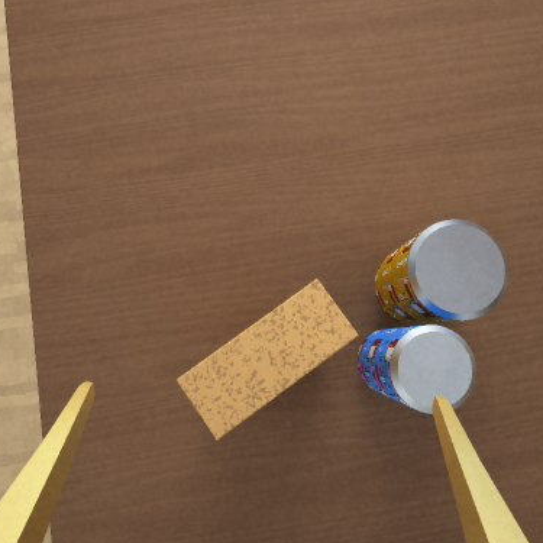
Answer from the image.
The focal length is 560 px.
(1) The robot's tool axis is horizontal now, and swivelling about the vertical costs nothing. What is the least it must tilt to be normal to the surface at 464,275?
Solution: 90°.
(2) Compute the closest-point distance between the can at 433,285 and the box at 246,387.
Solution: 53 millimetres.
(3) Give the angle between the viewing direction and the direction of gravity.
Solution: 7°.
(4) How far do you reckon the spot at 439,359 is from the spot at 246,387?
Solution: 122 millimetres.
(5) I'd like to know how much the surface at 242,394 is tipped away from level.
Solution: 0°.
